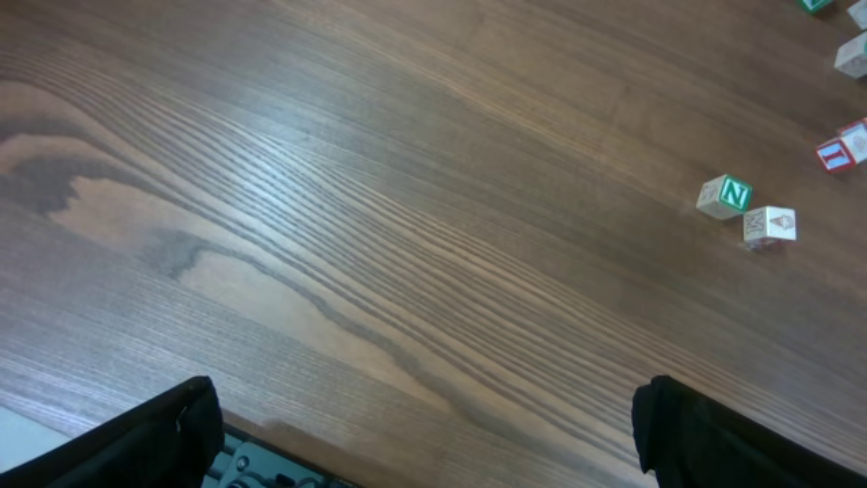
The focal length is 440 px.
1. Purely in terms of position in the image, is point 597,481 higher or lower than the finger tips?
lower
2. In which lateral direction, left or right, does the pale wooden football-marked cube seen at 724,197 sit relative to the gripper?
right
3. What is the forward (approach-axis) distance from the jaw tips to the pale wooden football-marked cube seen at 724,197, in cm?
31.7
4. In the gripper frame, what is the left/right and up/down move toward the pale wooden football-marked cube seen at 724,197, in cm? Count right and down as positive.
(27.1, 6.7)
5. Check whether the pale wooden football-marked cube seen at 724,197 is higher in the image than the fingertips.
yes
